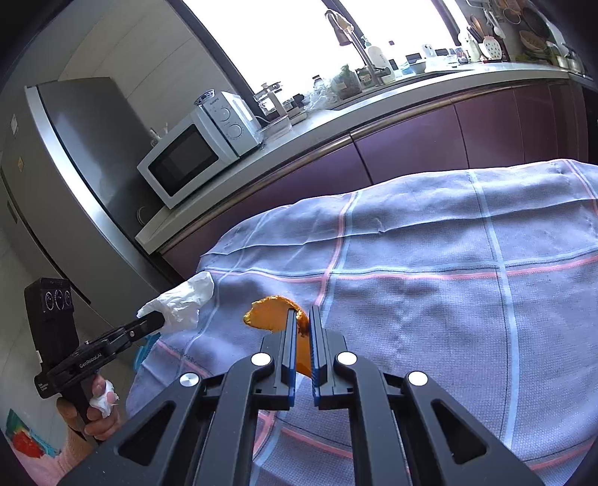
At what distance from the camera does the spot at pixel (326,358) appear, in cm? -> Its depth is about 8.0 cm.
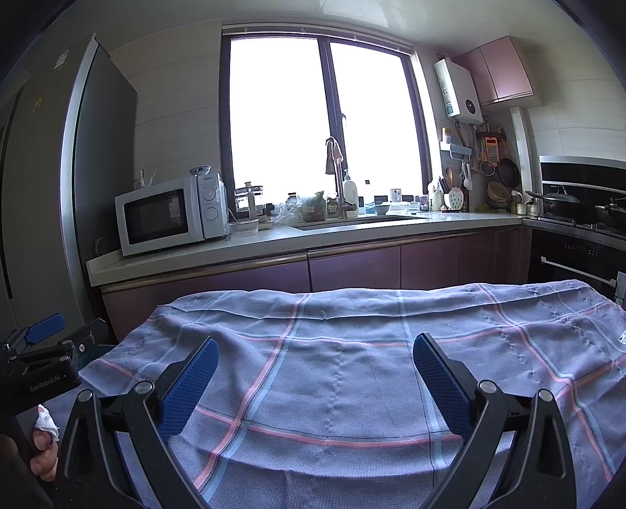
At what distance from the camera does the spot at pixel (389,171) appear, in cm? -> Its depth is about 151.2 cm.
